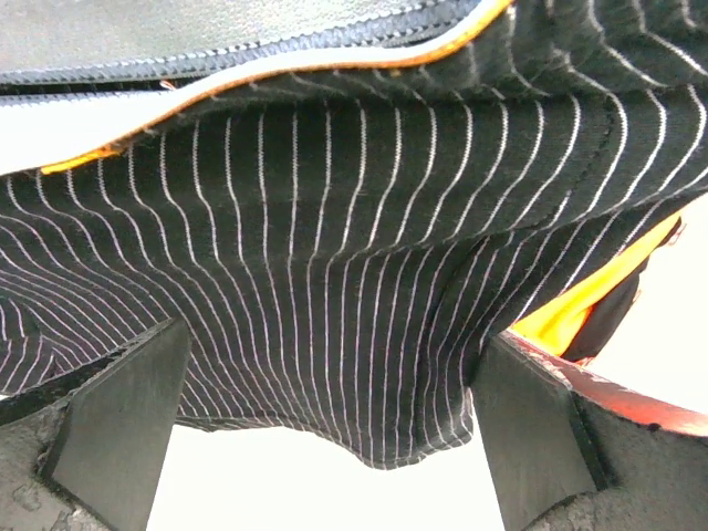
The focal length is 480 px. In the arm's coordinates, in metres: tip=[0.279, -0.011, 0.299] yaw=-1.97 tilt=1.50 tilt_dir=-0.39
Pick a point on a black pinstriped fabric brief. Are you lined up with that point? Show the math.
Black pinstriped fabric brief: at (330, 221)
Where the gripper would land if it went straight down: (324, 327)
Offset right in the picture ≈ 0.008 m
Offset up in the picture ≈ 0.002 m
Picture right, in the arm's axes = (cos(yaw), sin(yaw)) = (cos(-1.97), sin(-1.97)) = (-0.389, -0.921)
Picture up, in the arm's axes = (-sin(yaw), cos(yaw)) = (0.921, -0.389)
Move = offset right × picture right + offset up × picture up = 0.008 × (-0.389, -0.921) + 0.002 × (0.921, -0.389) = (-0.001, -0.008) m
Goal = tip + move = (0.279, -0.011) + (-0.001, -0.008) = (0.278, -0.019) m
Length of the move = √((-0.001)² + (-0.008)²) = 0.008 m
Lined up (within 0.02 m)? 0.008 < 0.02, so yes
